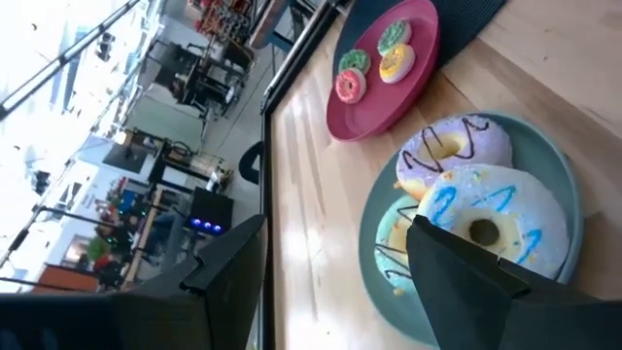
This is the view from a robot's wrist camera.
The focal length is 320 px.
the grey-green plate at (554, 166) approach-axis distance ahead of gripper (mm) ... 92
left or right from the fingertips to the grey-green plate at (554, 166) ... right
